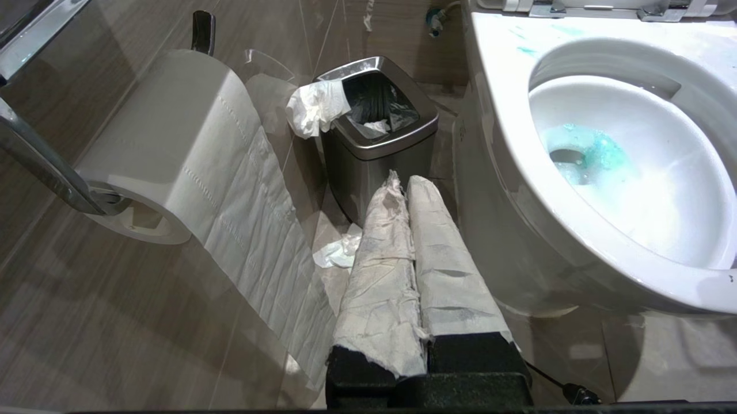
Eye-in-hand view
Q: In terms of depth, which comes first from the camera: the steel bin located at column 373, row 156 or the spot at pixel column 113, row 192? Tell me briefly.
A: It looks like the spot at pixel column 113, row 192 is nearer.
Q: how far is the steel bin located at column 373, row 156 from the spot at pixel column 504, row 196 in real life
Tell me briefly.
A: Around 0.233 m, point to point.
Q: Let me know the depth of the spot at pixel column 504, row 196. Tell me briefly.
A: It's 0.494 m away.
